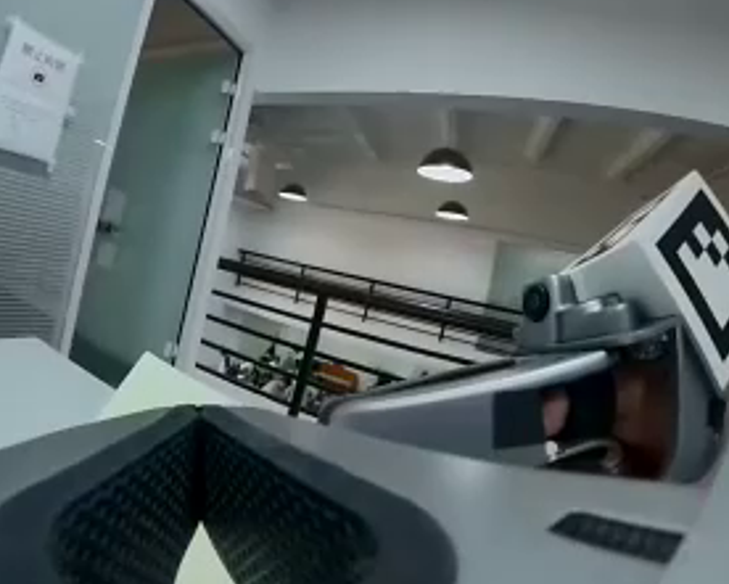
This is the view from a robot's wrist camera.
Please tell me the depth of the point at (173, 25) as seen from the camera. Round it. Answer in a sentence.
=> In this image, the depth of the point at (173, 25) is roughly 144 cm.
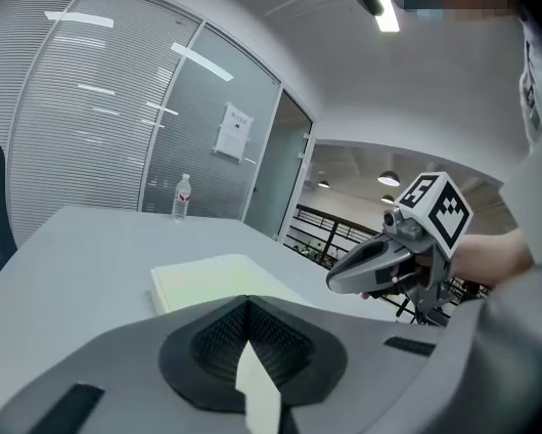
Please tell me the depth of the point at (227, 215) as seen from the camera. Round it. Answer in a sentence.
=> In this image, the depth of the point at (227, 215) is roughly 148 cm.
